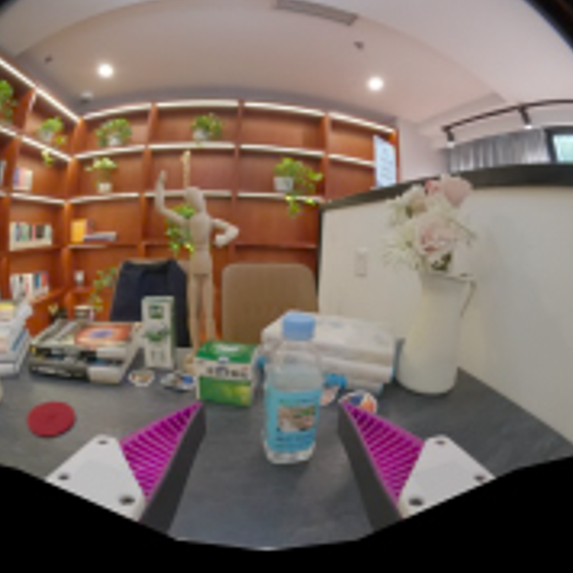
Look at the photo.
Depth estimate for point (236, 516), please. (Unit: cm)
roughly 18.8 cm
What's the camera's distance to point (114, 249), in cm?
roughly 221.2 cm
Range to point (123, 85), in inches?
roughly 63.7 in
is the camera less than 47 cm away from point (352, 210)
no
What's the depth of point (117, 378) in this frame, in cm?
roughly 38.9 cm
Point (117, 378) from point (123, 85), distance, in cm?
roughly 252.4 cm
